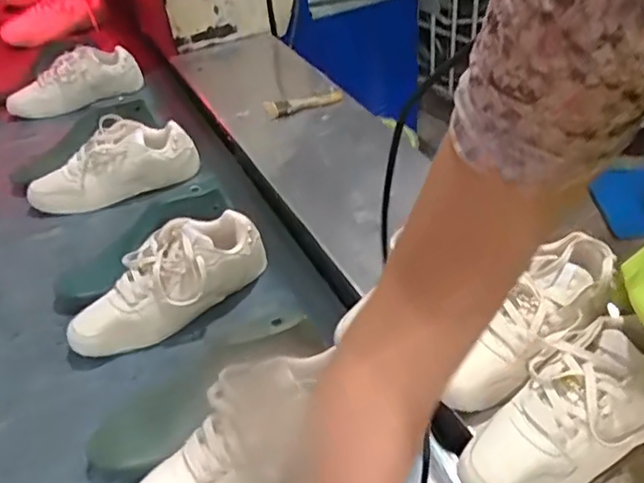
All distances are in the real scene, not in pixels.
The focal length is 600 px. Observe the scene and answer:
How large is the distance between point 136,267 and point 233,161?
1.097 ft

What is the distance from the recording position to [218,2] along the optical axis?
49.30 inches

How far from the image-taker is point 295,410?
1.791ft

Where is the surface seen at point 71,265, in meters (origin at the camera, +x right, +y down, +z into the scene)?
(-0.351, 0.033, 0.860)

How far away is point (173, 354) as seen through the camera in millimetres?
712

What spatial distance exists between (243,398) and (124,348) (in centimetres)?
24.3

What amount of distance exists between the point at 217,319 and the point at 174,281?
7.6 centimetres

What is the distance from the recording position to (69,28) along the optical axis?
4.983ft

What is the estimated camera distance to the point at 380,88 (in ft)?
5.549

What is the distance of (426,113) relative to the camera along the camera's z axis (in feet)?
6.698

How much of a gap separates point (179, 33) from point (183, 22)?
0.026 meters

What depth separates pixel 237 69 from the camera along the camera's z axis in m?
1.247

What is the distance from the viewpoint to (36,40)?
56.88 inches

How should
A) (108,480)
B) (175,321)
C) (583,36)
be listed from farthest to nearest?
(175,321) > (108,480) > (583,36)

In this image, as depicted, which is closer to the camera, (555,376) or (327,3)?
(555,376)

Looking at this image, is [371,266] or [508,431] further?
[371,266]

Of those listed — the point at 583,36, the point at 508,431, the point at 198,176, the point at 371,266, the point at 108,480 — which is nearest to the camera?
the point at 583,36

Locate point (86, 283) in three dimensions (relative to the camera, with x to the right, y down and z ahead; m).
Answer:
(-0.299, 0.054, 0.779)

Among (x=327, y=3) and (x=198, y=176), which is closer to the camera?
(x=198, y=176)

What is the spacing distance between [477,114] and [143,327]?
0.566m

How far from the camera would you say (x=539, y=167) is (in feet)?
0.832

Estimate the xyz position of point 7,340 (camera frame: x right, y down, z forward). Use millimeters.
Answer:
(-387, 122, 759)

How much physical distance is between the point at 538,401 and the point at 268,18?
3.566ft
